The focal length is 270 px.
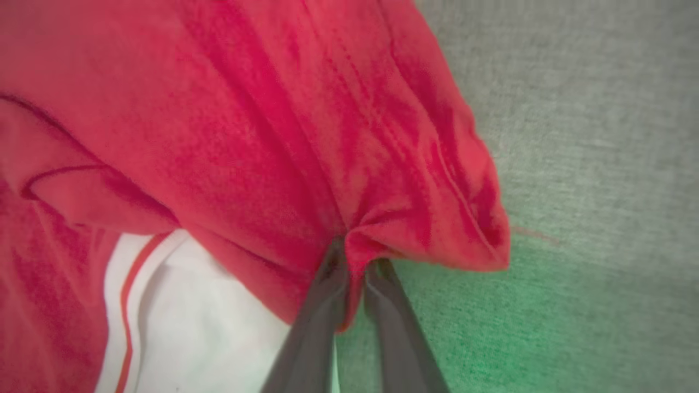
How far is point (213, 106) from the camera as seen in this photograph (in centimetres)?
9.2

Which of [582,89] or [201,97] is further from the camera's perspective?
[201,97]

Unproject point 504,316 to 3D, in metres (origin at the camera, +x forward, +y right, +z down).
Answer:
(0.086, 0.050, 0.039)

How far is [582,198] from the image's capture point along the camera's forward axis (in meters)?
0.076

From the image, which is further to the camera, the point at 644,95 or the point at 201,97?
the point at 201,97

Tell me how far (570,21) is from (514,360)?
0.103 meters

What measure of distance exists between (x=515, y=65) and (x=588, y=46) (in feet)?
0.060

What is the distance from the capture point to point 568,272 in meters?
0.079

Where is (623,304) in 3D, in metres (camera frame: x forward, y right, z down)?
(0.076, 0.081, 0.032)

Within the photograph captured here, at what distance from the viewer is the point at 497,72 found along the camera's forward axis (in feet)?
0.256

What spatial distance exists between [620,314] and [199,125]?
0.146m

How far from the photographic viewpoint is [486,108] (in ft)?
0.264

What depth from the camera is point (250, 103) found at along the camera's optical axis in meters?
0.094

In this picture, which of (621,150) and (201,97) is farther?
(201,97)

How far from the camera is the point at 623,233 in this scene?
2.89 inches

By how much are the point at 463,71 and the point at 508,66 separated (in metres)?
0.012

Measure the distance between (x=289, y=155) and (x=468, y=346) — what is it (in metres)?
0.089

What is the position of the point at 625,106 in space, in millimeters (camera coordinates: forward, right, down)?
(70, 74, -24)

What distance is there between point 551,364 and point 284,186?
0.342 feet

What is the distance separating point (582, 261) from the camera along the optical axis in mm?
78

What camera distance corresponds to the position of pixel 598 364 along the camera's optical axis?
80 millimetres
